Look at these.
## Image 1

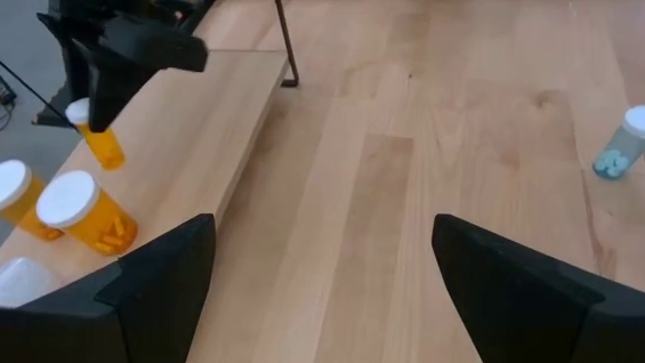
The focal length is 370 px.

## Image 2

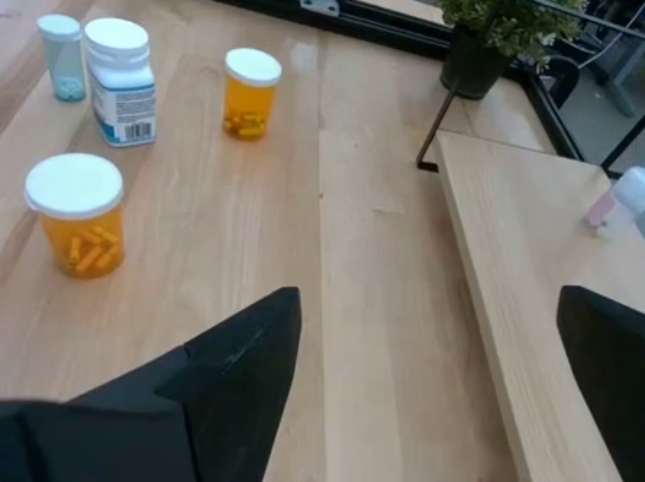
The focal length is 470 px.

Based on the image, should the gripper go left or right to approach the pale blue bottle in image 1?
Right
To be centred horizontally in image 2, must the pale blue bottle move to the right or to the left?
Right
